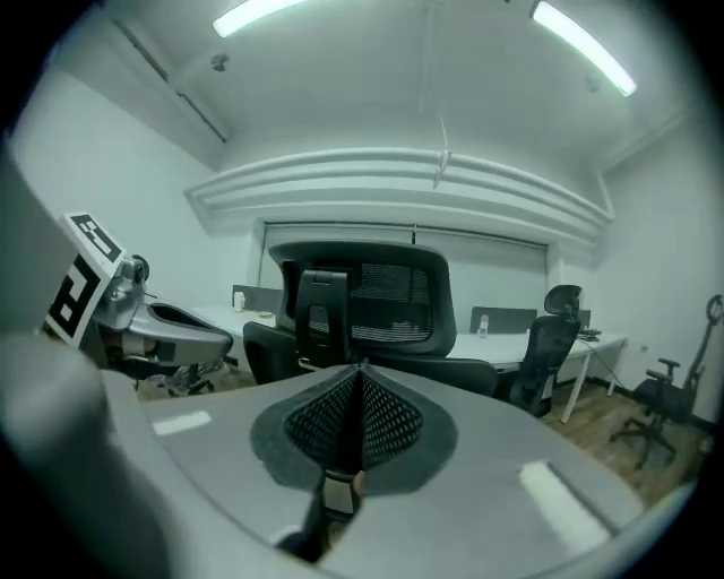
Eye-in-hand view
lens-to-surface at (404, 175) distance: 3.8 feet
foreground pick, the surface at (268, 175) vs the surface at (289, 225): the surface at (268, 175)
sensor-to-surface at (470, 301) distance: 5.0 feet
the surface at (472, 321) camera range: 4.2 feet
